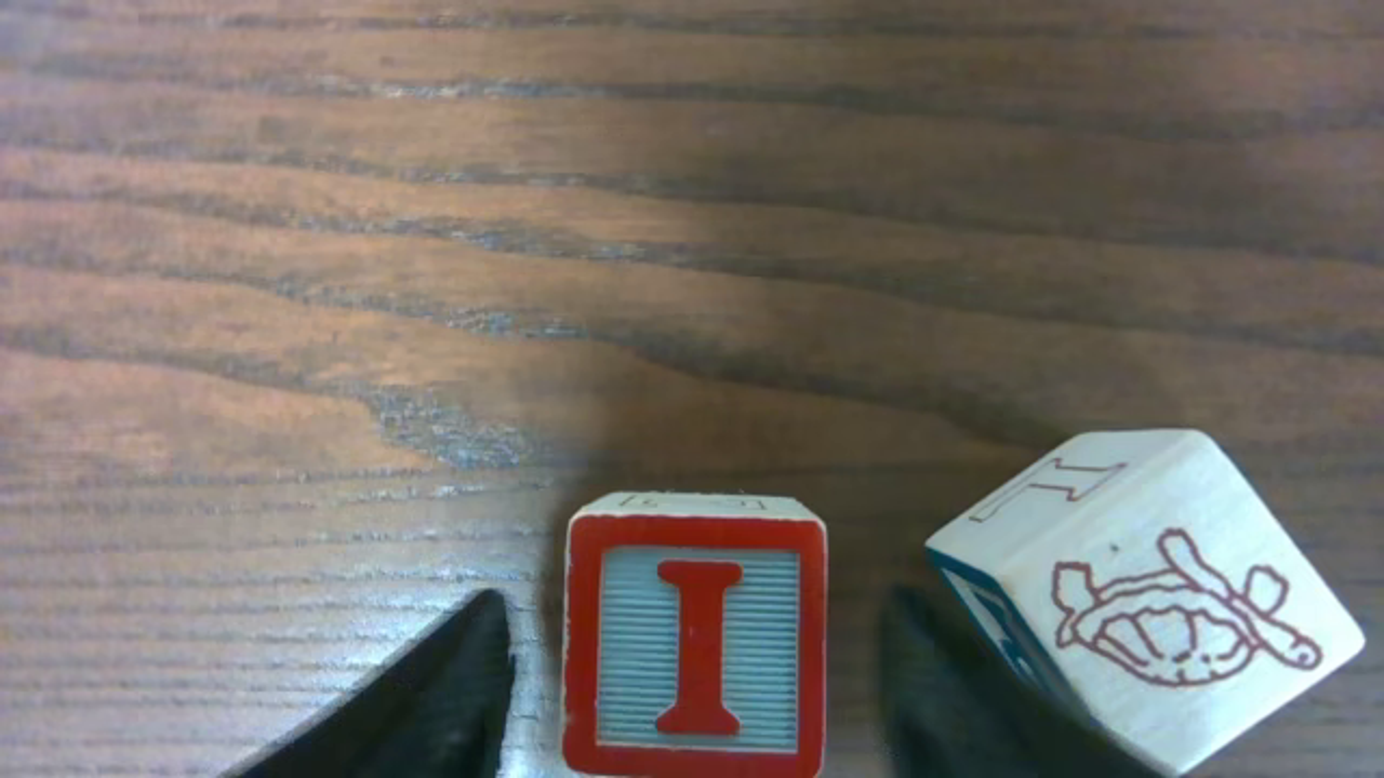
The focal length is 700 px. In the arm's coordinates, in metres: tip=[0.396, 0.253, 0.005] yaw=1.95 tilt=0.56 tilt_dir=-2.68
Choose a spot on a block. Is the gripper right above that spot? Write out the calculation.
Block: at (695, 619)
Going straight down, the gripper lands at: (684, 642)
Offset right in the image ≈ 0.001 m
Offset up in the image ≈ 0.006 m
Image right, in the arm's axes = (cos(yaw), sin(yaw)) = (cos(1.95), sin(1.95)) = (-0.370, 0.929)
Image up, in the arm's axes = (-sin(yaw), cos(yaw)) = (-0.929, -0.370)
Move = offset right · image right + offset up · image up = 0.001 · (-0.370, 0.929) + 0.006 · (-0.929, -0.370) = (-0.006, -0.001) m
Target = tip + move = (0.396, 0.253) + (-0.006, -0.001) = (0.390, 0.252) m
Length of the move = √((-0.006)² + (-0.001)²) = 0.006 m
Lined up (within 0.02 m)? 0.006 < 0.02, so yes
